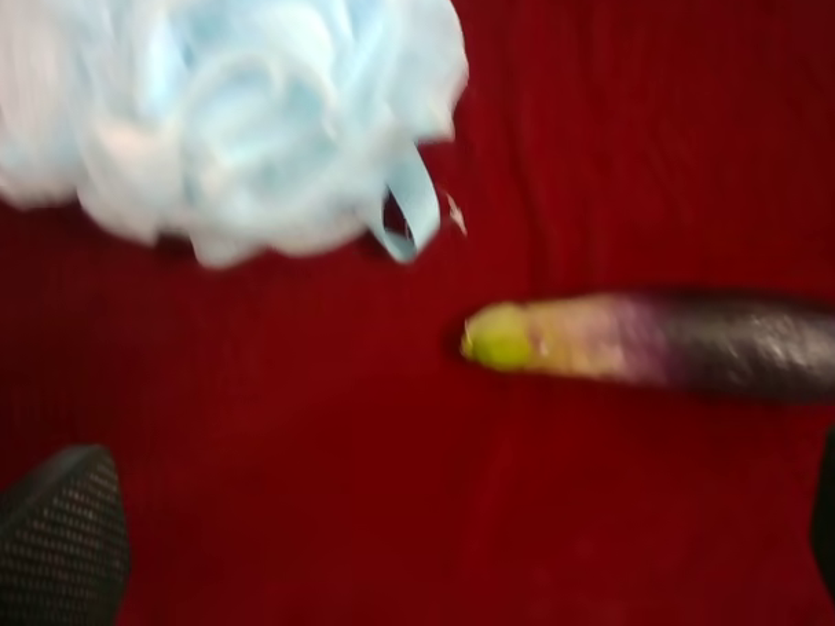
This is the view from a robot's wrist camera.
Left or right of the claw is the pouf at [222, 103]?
left

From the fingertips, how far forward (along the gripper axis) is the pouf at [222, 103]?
5.8 in

